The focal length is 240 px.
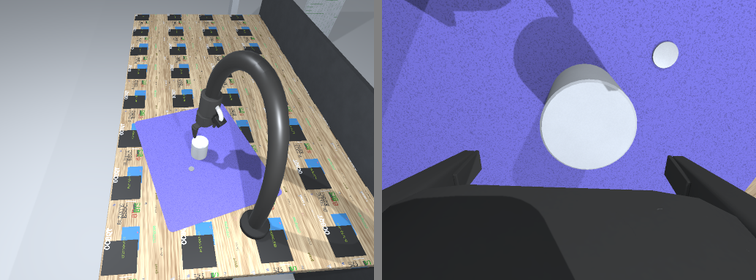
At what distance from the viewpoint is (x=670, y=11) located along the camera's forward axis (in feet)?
0.604

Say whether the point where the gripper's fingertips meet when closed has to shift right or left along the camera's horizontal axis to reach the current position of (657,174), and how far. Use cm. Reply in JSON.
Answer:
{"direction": "right", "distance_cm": 9.2}

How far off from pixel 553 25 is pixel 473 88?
0.090 metres

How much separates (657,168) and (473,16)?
0.714 feet

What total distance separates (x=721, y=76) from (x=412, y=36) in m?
0.263

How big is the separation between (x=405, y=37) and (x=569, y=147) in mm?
168

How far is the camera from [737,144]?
23.1 centimetres

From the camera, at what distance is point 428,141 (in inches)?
9.27

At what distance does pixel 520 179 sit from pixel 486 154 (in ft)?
0.143

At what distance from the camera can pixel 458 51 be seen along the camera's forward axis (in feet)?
0.653

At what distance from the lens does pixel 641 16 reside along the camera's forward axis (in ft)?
0.609

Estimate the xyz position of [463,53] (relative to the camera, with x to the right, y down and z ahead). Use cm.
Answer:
(-8.9, -7.3, 20.0)

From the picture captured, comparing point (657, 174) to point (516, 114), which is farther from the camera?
point (657, 174)

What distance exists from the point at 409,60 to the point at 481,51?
63 millimetres

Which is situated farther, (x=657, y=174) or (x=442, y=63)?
(x=657, y=174)

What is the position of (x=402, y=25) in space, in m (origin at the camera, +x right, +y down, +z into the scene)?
(-0.135, -0.093, 0.191)

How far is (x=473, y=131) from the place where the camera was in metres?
0.230

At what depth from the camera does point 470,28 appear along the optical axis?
7.54 inches

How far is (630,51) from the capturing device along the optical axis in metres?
0.197

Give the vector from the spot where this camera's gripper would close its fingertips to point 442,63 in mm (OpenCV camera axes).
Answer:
(-110, -75, 100)

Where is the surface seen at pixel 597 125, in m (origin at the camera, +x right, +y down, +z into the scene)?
(0.018, -0.009, 0.148)

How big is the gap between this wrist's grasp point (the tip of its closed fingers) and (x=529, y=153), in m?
0.142

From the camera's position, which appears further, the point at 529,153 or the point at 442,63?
the point at 529,153

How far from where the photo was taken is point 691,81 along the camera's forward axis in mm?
207
